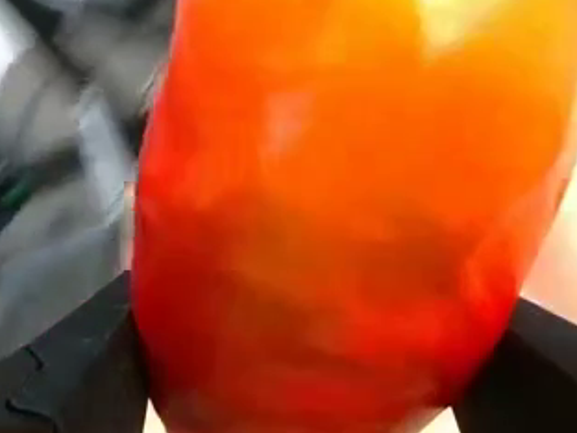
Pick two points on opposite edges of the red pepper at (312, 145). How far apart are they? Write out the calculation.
Actual size ≈ 5.1 cm
Edge pixels: (153, 111), (560, 200)
Size in pixels = √((560 - 153)² + (200 - 111)²) = 417 px
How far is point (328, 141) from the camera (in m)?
0.06
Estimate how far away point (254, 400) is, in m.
0.08
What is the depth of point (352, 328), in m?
0.07
